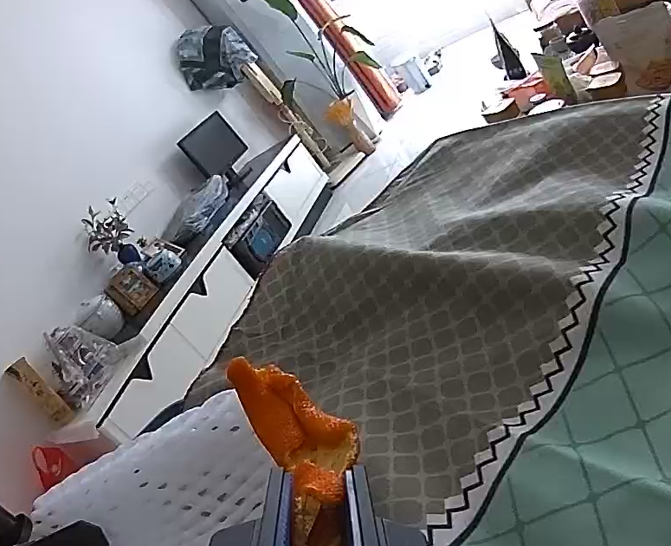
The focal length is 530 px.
Give a pixel on an orange peel, and its distance along the optical axis in m. Answer "NOT_FOUND" if you can't see it.
(297, 424), 0.16 meters
Which of these two is further from the camera: point (291, 14), point (293, 222)?
Point (291, 14).
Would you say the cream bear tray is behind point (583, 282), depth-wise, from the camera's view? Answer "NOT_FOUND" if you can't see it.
NOT_FOUND
